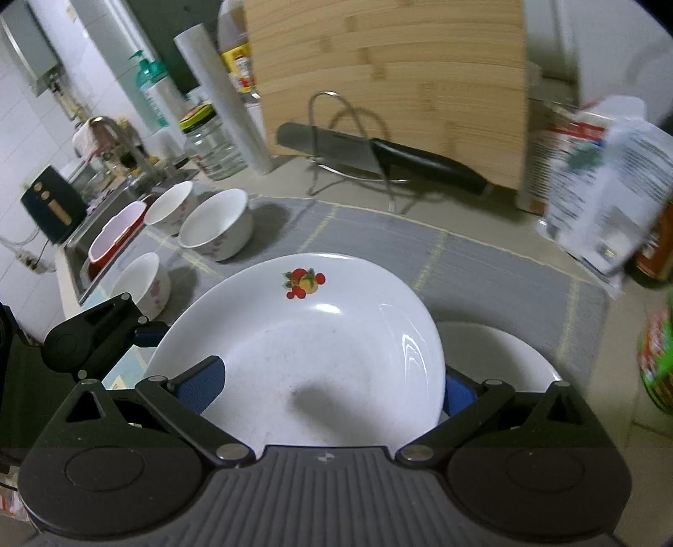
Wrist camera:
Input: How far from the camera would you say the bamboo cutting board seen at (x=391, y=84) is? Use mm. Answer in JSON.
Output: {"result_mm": 262}
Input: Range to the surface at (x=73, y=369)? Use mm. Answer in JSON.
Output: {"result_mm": 149}
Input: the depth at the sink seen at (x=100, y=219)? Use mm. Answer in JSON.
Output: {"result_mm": 951}
